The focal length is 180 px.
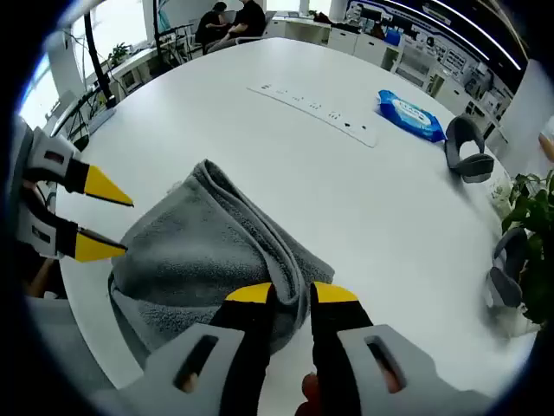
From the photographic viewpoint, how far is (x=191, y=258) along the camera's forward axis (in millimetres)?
127

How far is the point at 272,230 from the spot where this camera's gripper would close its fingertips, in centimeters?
4.3

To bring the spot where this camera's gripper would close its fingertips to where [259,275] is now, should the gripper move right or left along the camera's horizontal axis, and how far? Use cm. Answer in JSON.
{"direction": "left", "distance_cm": 3.1}

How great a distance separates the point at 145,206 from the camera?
19.3 cm

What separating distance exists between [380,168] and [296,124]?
0.150 meters

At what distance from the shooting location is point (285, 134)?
0.265m

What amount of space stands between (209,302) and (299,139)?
0.783ft

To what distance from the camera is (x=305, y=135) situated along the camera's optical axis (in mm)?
267

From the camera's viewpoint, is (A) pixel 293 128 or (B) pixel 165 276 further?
(A) pixel 293 128

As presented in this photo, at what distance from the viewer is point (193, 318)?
0.102 metres

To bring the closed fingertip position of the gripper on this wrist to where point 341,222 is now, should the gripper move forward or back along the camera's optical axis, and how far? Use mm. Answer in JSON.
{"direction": "forward", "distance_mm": 73}

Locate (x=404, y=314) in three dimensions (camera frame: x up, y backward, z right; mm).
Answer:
(-126, -147, 134)

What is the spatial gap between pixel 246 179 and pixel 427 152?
0.355 m

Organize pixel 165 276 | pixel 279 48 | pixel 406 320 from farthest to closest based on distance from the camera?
pixel 279 48 > pixel 406 320 > pixel 165 276

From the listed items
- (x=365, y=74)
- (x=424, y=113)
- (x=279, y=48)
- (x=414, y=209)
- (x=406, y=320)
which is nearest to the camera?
(x=406, y=320)

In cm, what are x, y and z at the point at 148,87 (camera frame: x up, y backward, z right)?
(38.7, -39.0, -46.4)

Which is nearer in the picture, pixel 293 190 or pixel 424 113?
pixel 293 190

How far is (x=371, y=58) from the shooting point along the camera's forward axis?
1570 mm

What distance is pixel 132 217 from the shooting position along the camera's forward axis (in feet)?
0.601

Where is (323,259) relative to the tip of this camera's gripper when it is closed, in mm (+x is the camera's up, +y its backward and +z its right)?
(-2, -51, 26)

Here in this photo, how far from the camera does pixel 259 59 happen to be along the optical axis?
0.461m

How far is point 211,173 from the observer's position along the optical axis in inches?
6.40

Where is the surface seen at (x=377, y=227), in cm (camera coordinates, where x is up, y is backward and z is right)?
(-2.9, -19.9, 11.0)

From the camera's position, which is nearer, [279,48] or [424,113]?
[424,113]

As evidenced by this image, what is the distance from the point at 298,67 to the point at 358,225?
0.485 m

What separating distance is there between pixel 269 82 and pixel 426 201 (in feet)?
1.314

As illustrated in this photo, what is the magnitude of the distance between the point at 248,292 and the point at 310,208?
132mm
